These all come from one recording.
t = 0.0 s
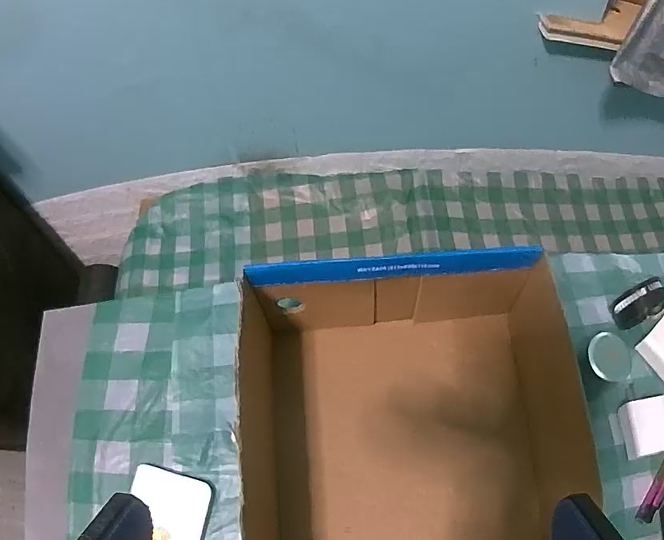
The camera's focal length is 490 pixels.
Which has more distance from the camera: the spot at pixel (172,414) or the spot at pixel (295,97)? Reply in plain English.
Seen from the camera, of the spot at pixel (295,97) and the spot at pixel (172,414) the further one is the spot at pixel (295,97).
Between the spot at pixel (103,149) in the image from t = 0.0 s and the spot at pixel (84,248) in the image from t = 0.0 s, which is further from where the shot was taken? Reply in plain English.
Between the spot at pixel (84,248) in the image from t = 0.0 s and the spot at pixel (103,149) in the image from t = 0.0 s, the greater distance from the camera belongs to the spot at pixel (84,248) in the image from t = 0.0 s.
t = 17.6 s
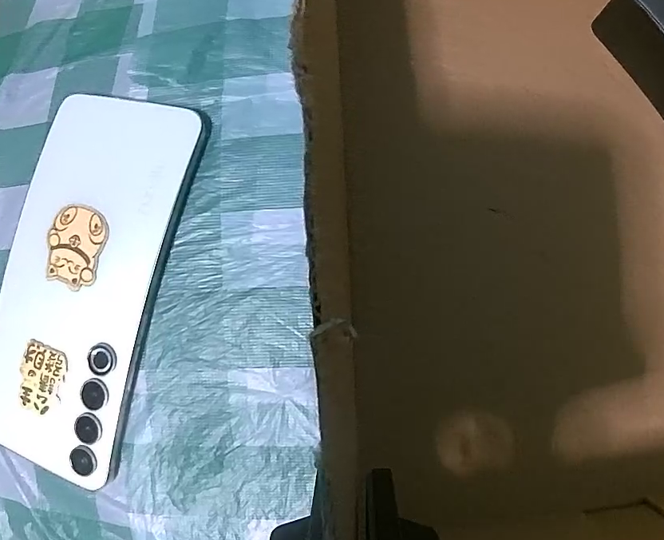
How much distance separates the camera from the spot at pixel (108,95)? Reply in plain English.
Relative to the camera, the spot at pixel (108,95) sits at a depth of 19.5 centimeters.
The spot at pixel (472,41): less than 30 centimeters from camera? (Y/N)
Y
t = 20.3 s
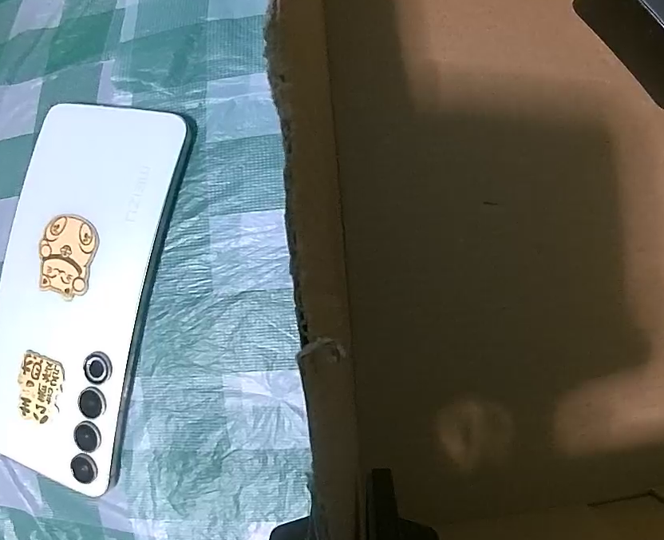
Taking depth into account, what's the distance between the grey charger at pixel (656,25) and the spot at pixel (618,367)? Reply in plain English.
The real-world distance between the grey charger at pixel (656,25) and the spot at pixel (618,367) is approximately 14.2 centimeters.
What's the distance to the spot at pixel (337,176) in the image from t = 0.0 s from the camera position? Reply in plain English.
Along the camera's viewing axis, the spot at pixel (337,176) in the image from t = 0.0 s is 95.9 centimeters out.
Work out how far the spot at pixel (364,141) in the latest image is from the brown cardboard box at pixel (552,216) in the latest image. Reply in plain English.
The real-world distance between the spot at pixel (364,141) in the latest image and the brown cardboard box at pixel (552,216) in the latest image is approximately 7.7 centimeters.
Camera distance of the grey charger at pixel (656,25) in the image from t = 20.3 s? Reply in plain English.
The grey charger at pixel (656,25) in the image from t = 20.3 s sits 14.5 centimeters from the camera.
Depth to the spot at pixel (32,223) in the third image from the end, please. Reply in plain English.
The depth of the spot at pixel (32,223) in the third image from the end is 96.4 centimeters.
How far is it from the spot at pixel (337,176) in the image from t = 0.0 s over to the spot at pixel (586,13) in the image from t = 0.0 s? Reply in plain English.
The direct distance between the spot at pixel (337,176) in the image from t = 0.0 s and the spot at pixel (586,13) in the image from t = 0.0 s works out to 56.1 centimeters.
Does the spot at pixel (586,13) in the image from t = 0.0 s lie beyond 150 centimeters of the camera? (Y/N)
N
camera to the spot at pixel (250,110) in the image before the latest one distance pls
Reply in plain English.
The estimated depth of the spot at pixel (250,110) in the image before the latest one from the camera is 19.1 centimeters.
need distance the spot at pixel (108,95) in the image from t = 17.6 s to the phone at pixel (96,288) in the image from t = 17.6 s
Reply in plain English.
The vector from the spot at pixel (108,95) in the image from t = 17.6 s to the phone at pixel (96,288) in the image from t = 17.6 s has a length of 8.8 centimeters.
